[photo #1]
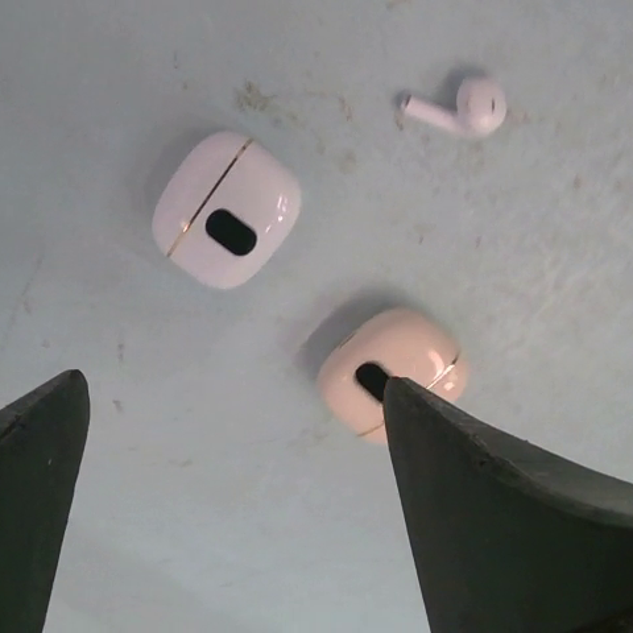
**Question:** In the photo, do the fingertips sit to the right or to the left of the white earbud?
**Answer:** left

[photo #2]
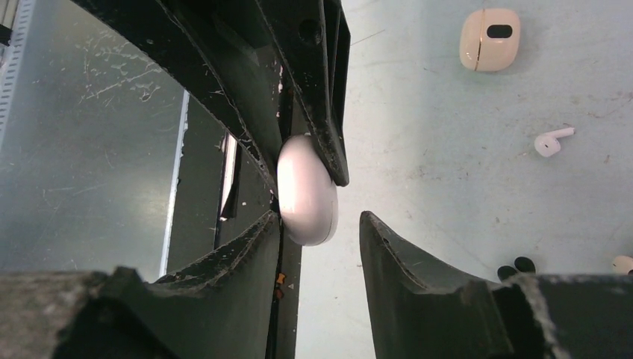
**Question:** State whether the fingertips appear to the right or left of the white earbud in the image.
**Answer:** left

